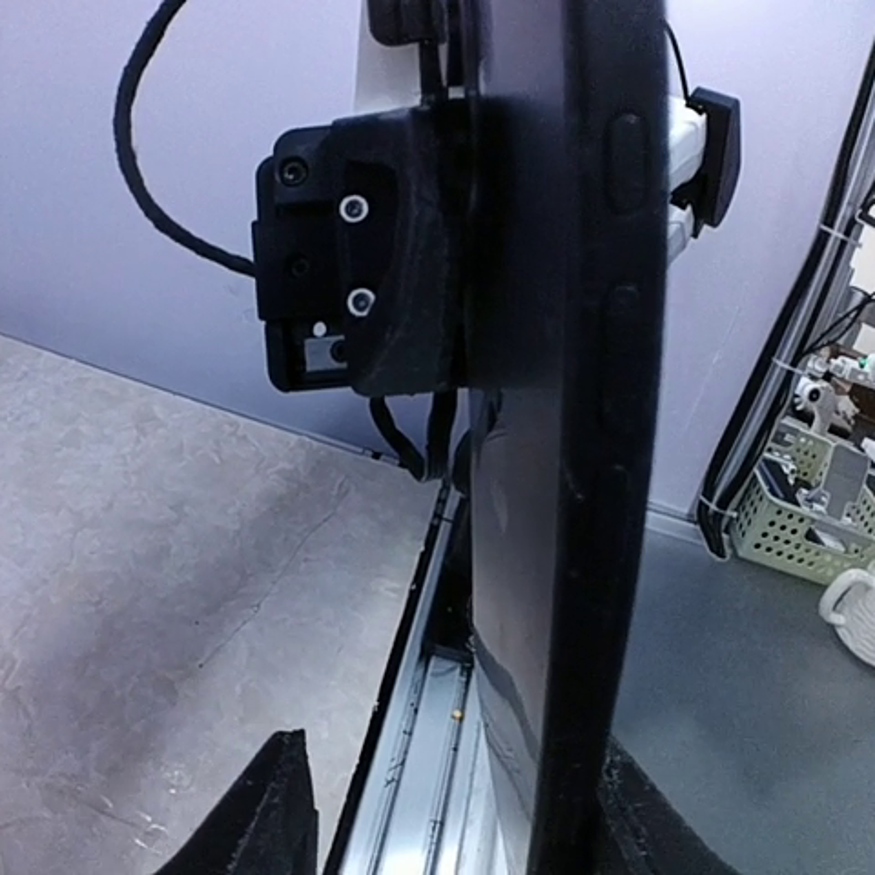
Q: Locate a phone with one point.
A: (x=567, y=458)
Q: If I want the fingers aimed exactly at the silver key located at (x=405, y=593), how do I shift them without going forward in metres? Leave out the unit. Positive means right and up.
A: Not in the image.
